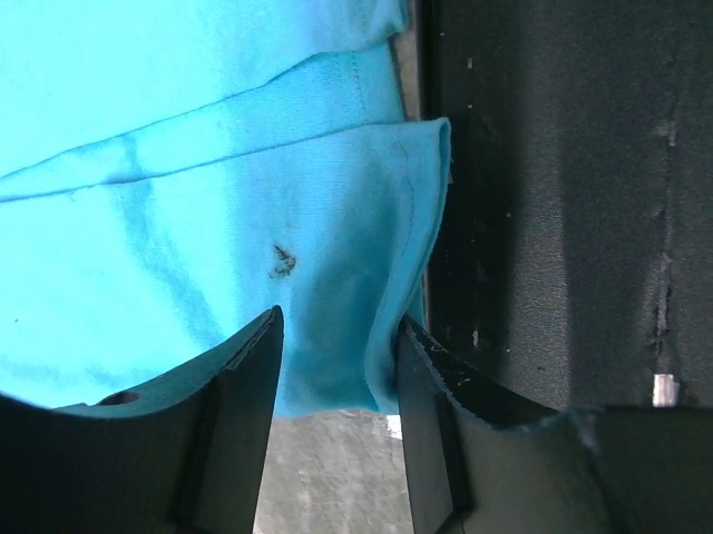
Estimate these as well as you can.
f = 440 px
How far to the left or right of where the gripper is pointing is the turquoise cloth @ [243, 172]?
left by 3.6 centimetres

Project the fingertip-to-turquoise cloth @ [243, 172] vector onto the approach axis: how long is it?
~4.7 centimetres

